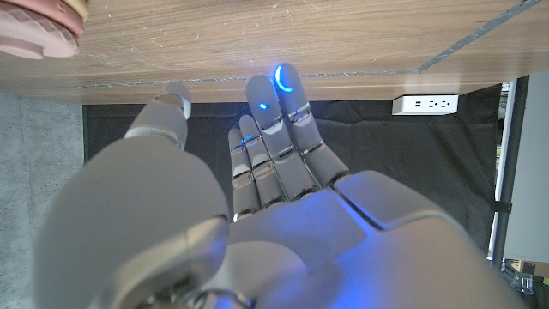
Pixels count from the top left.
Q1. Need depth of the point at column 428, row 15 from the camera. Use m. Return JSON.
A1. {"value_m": 0.210}

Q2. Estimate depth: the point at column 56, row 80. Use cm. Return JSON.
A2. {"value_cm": 48.9}

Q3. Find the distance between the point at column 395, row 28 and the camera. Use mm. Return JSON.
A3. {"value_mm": 234}

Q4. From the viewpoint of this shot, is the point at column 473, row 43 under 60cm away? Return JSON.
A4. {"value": true}

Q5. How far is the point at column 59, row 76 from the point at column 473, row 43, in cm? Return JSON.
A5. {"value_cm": 80.8}

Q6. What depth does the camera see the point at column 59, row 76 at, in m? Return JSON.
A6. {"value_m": 0.459}

